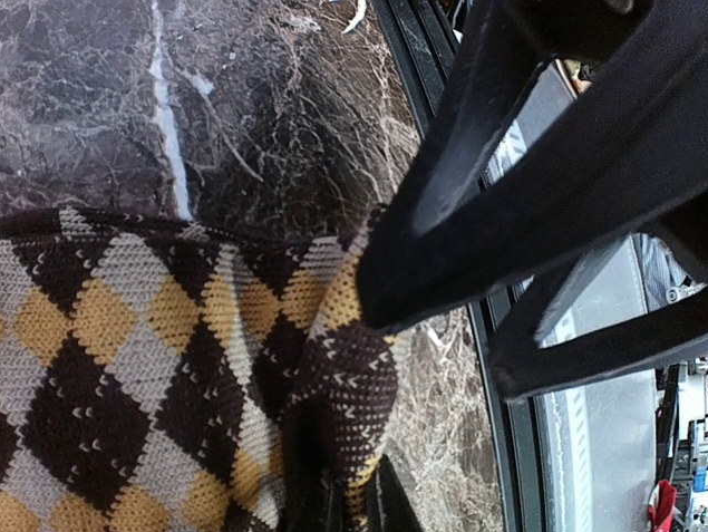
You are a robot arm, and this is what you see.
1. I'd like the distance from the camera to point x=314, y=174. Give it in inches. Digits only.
4.9
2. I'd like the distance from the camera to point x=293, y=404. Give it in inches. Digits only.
3.2
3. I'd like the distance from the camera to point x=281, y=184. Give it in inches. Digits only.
4.6
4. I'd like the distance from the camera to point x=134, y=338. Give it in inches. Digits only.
2.4
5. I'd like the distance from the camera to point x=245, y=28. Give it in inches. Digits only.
4.7
